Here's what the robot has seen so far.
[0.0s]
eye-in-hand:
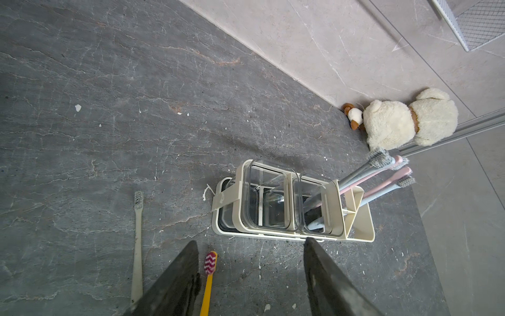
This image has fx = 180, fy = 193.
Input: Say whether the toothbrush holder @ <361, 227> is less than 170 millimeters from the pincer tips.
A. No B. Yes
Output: A
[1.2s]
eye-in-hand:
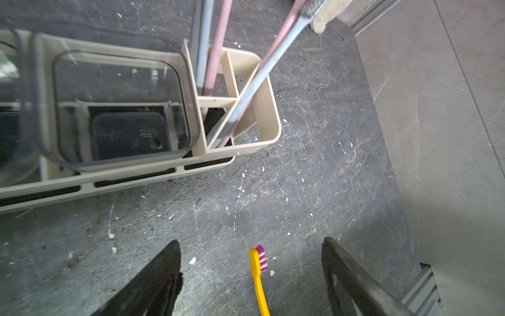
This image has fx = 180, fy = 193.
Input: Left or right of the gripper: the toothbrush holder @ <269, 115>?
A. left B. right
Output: B
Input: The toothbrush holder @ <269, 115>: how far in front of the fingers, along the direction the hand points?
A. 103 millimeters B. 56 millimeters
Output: A
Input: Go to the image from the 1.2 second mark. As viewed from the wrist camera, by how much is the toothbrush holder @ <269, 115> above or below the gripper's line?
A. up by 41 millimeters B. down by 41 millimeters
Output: A
